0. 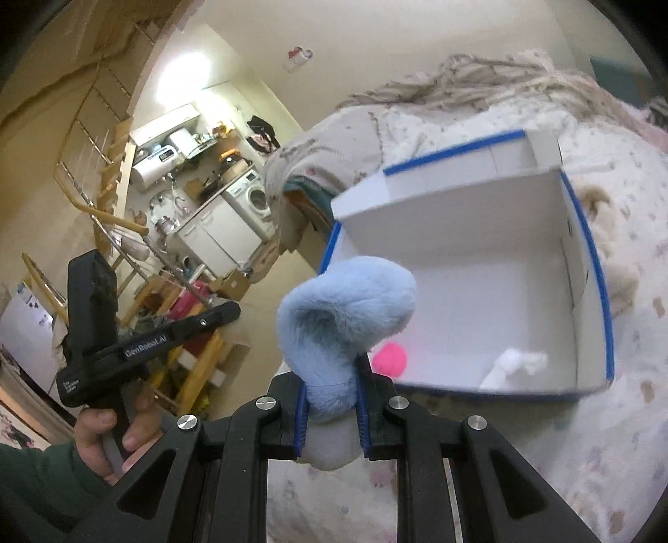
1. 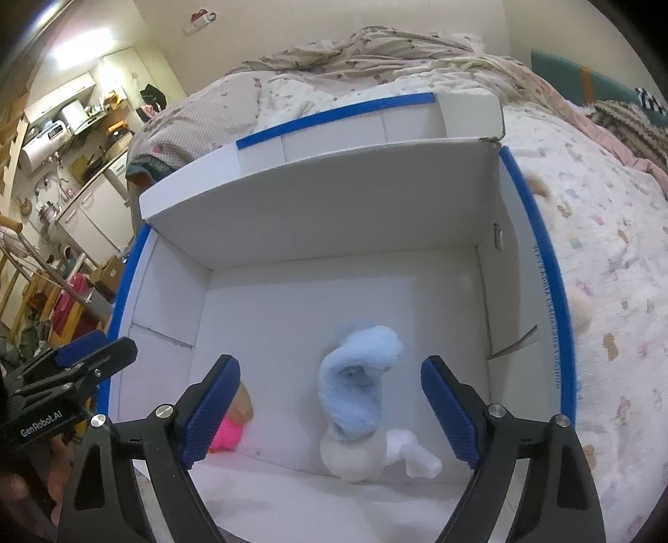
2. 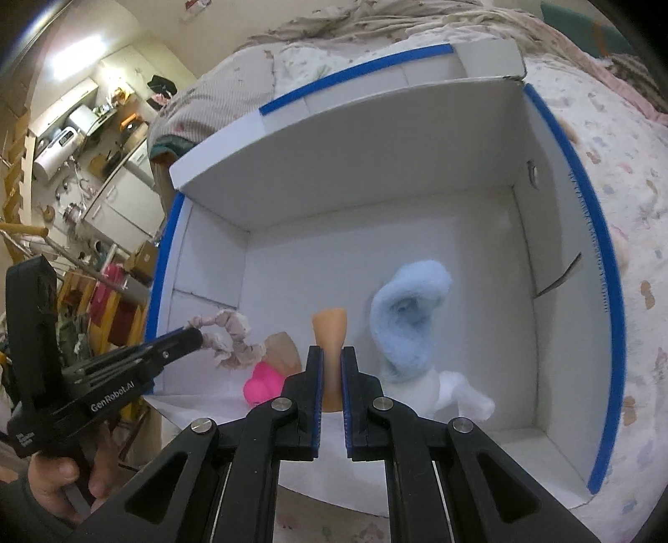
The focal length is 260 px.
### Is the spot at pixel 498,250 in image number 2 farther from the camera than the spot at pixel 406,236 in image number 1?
No.

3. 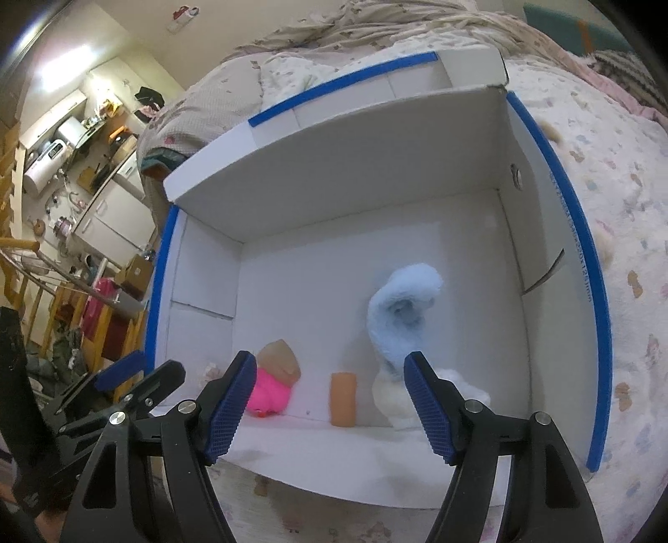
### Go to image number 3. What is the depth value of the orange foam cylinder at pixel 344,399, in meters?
0.214

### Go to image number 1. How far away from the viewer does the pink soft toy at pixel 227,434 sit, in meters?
0.202

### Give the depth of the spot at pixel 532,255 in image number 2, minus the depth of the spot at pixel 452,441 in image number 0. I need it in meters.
0.100

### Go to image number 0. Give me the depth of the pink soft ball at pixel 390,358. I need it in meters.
0.319

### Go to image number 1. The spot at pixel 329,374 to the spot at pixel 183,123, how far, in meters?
0.637

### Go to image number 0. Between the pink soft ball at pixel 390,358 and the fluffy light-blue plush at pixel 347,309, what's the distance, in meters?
0.255

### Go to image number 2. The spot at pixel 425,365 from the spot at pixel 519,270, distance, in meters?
0.120

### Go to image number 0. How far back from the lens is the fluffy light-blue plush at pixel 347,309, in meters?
0.088

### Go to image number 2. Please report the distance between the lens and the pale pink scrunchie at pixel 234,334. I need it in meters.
0.194

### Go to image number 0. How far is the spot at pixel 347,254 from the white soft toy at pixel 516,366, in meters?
0.287

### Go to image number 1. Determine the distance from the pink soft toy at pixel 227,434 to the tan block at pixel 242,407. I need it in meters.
0.033

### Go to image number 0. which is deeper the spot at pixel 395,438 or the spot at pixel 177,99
spot at pixel 177,99

